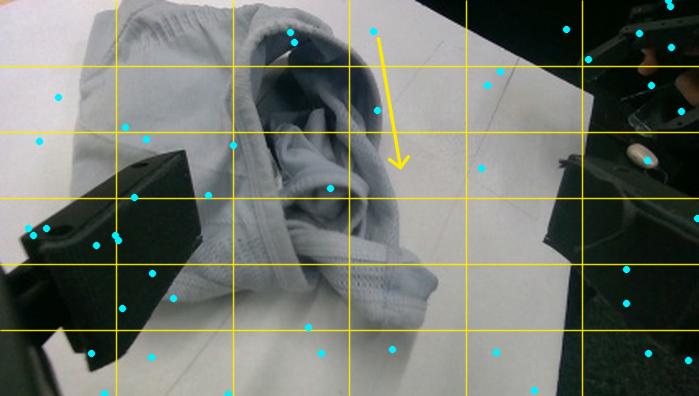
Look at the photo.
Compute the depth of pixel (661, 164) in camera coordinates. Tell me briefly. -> Roughly 80 cm from the viewpoint.
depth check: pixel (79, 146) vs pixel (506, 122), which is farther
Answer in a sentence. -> I'd go with pixel (506, 122).
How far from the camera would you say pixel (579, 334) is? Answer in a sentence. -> It's roughly 26 cm from the lens.
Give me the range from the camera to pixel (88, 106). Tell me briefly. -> Roughly 22 cm from the viewpoint.
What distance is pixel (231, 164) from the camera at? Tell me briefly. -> Estimated at 18 cm.
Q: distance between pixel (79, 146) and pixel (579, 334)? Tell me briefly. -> Just about 35 cm.
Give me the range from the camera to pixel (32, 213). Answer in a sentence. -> That's 21 cm.
